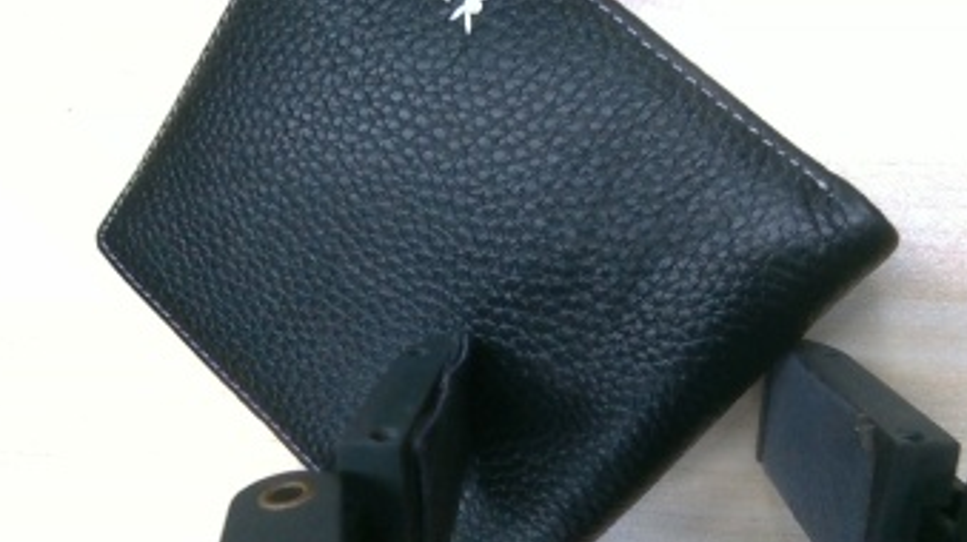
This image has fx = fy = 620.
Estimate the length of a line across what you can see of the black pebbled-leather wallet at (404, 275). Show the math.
Actual span ≈ 9.1 cm
Edge pixels: (260, 416), (653, 35)
Span in pixels = √((653 - 260)² + (416 - 35)²) = 547 px
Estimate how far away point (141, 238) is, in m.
0.132
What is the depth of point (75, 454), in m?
0.173
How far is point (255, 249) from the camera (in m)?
0.105
